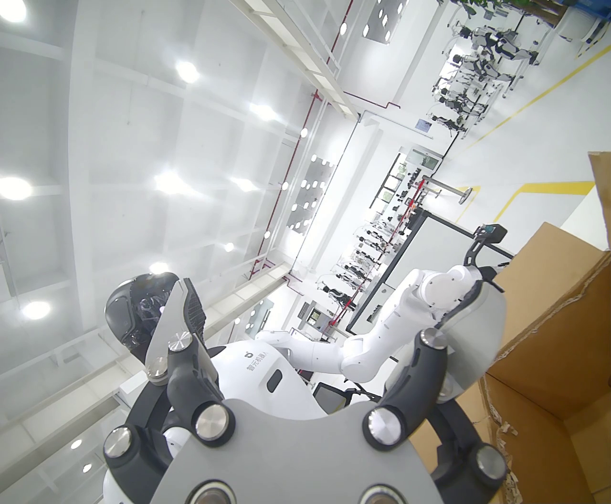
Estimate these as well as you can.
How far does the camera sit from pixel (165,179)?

Approx. 322.1 centimeters

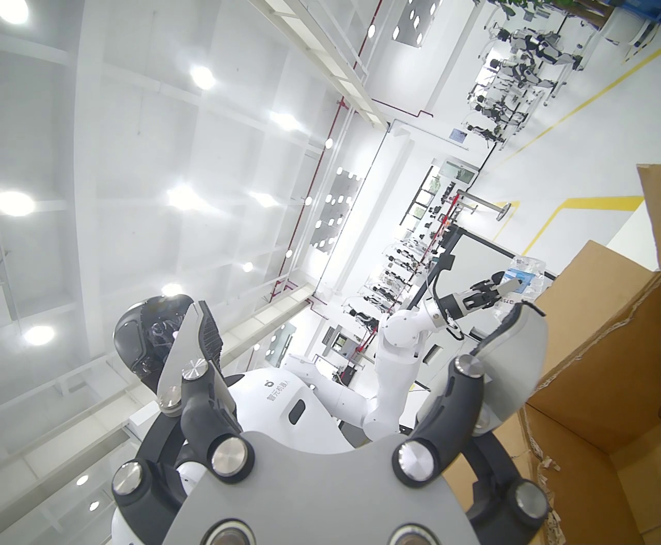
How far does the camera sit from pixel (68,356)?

Approx. 289.7 centimeters

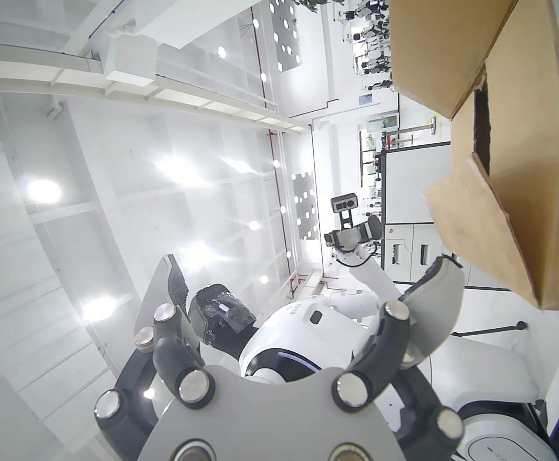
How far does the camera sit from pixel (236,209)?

Approx. 455.8 centimeters

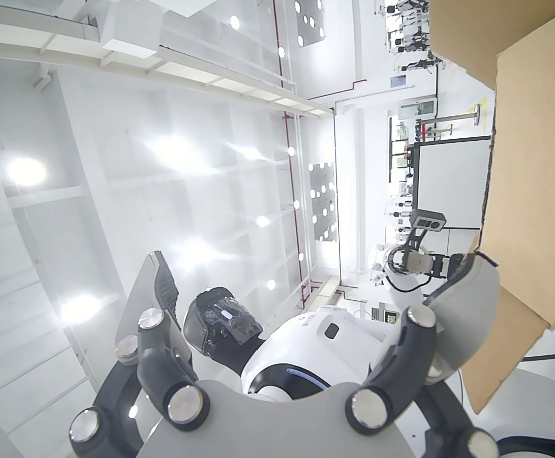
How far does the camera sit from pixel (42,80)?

Approx. 253.0 centimeters

